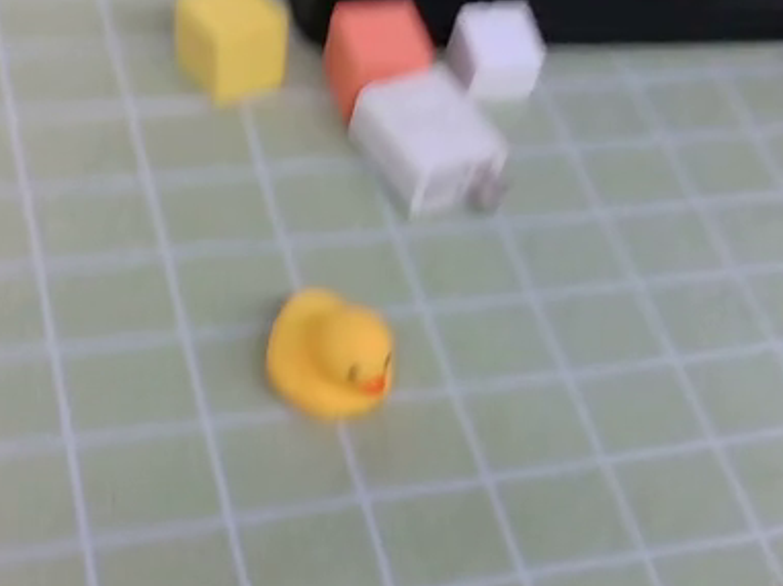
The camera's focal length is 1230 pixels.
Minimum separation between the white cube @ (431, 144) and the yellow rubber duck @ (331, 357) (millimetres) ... 75
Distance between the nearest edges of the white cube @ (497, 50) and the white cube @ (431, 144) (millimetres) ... 22
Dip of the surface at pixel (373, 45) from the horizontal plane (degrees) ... 6
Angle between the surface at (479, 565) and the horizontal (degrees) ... 0
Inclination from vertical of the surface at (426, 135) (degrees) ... 87
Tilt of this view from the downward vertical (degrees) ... 41
